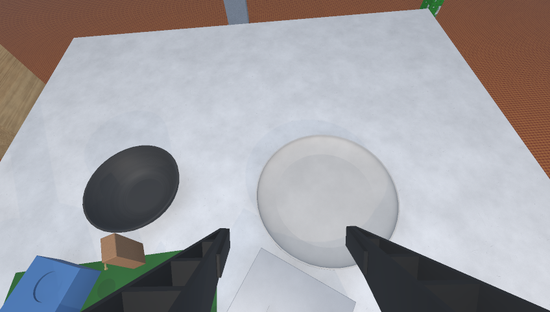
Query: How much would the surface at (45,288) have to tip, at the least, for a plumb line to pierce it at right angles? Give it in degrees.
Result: Approximately 0°.
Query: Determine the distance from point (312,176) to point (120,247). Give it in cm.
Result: Approximately 33 centimeters.
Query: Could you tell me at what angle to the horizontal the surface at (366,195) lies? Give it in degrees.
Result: Approximately 0°.
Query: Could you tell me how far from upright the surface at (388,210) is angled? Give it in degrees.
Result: Approximately 66°.
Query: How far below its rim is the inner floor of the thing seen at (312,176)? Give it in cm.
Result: Approximately 2 centimeters.
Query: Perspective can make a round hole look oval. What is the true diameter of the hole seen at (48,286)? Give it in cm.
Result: Approximately 4 centimeters.
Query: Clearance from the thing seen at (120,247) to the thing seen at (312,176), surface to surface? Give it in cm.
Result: Approximately 20 centimeters.
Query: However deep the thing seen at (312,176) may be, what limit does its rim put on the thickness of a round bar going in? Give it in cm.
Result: Approximately 24 centimeters.
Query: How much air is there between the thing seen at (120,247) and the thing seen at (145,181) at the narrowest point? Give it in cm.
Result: Approximately 1 centimeter.
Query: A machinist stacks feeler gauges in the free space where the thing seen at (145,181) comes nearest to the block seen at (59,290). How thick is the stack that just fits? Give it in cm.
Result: Approximately 6 centimeters.
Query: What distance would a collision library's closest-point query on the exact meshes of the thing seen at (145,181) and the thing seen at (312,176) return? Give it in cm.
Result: Approximately 13 centimeters.
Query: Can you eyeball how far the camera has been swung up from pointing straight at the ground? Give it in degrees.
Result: Approximately 31°.
